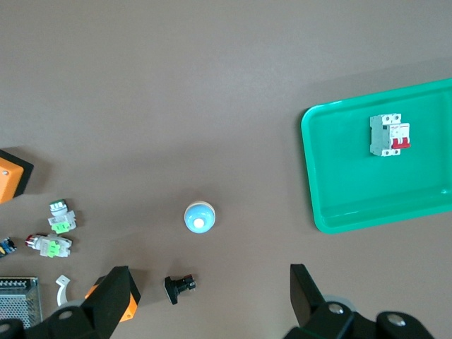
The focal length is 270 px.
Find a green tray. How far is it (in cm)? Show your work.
Pixel: (361, 190)
Edge pixels: (372, 94), (397, 220)
Size in the image = √((397 − 372)² + (220 − 94)²) = 128 px
Real size ≈ 26.5 cm
Depth = focal length × real size / size in the image = 270 × 26.5 / 128 = 55.9 cm
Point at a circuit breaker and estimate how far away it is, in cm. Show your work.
Pixel: (390, 133)
Edge pixels: (390, 114), (390, 155)
Size in the image = 155 − 114 = 41 px
Real size ≈ 7.7 cm
Depth = focal length × real size / size in the image = 270 × 7.7 / 41 = 50.7 cm
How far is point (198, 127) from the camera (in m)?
0.54
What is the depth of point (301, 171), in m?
0.56
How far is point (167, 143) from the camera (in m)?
0.54
